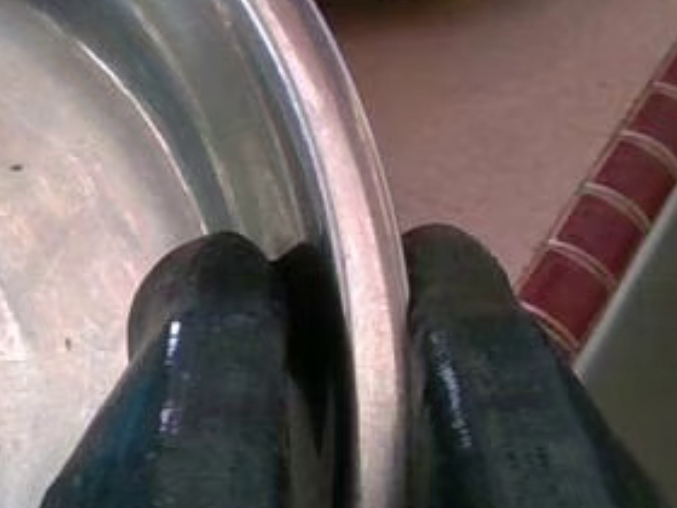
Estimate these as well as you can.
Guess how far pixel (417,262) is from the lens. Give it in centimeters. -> 8.6 cm
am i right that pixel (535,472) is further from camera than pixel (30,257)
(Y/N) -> N
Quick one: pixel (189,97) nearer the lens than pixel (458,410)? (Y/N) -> N
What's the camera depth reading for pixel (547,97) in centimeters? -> 27.1 cm
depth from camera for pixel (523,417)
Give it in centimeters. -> 6.6 cm
